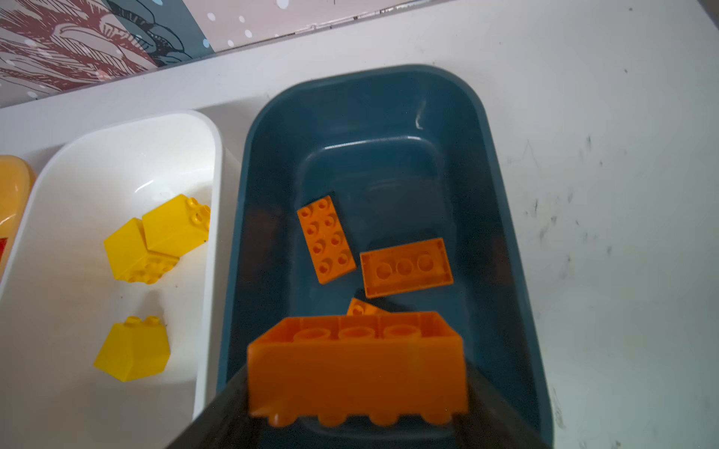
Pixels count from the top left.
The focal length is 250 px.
How much is the distance from point (554,168) to point (520,352)?
A: 0.155 m
B: 0.295 m
Answer:
A
In the actual world, point (102,426) is how far from point (187,119)?
A: 0.237 m
B: 0.443 m
Answer:
A
Can you measure point (311,278) to point (359,248)?
A: 0.011 m
B: 0.046 m
C: 0.029 m
D: 0.018 m
Answer:
B
Depth of point (554,168) from the viewer?
A: 0.209 m
B: 0.097 m
Answer:
A
Say the depth of point (520,352).
A: 0.126 m
B: 0.218 m
Answer:
A
